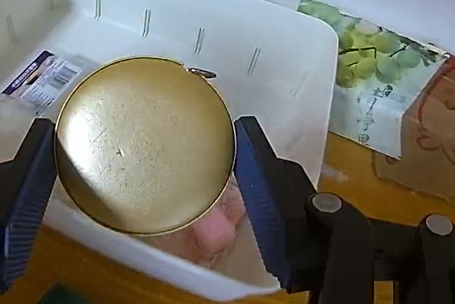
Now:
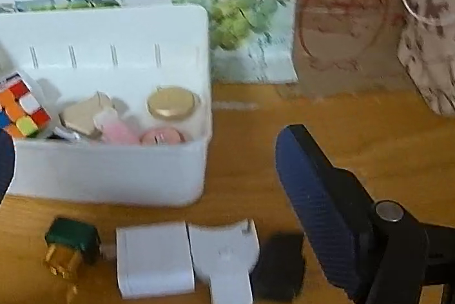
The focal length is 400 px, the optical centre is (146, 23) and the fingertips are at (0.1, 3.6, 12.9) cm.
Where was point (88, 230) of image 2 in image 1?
out of view
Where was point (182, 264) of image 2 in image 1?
out of view
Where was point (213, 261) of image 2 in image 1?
out of view
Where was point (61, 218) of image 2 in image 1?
[63, 288]
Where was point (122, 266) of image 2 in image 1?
out of view
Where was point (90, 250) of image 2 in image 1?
out of view
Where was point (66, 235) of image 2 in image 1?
out of view
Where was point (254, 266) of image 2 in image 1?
out of view
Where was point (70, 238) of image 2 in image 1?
out of view
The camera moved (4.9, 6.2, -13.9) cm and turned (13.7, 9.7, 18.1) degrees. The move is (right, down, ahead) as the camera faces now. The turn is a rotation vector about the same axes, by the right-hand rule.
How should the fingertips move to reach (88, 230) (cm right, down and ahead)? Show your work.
Match in image 1: out of view, so can't triangulate
Estimated depth ≈ 28.0 cm
Right of the camera ≈ -4.5 cm
Down from the camera ≈ 16.1 cm
From the fingertips = (right, down, depth) − fingertips = (-4.5, 16.1, 28.0) − (0.1, 3.6, 12.9) = (-4.6, 12.5, 15.1) cm
Between the fingers? no
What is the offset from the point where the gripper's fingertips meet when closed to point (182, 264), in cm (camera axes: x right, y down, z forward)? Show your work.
Match in image 1: out of view, so can't triangulate
Estimated depth ≈ 25.2 cm
Right of the camera ≈ 2.6 cm
Down from the camera ≈ 17.5 cm
From the fingertips = (right, down, depth) − fingertips = (2.6, 17.5, 25.2) − (0.1, 3.6, 12.9) = (2.5, 13.9, 12.3) cm
Between the fingers? no
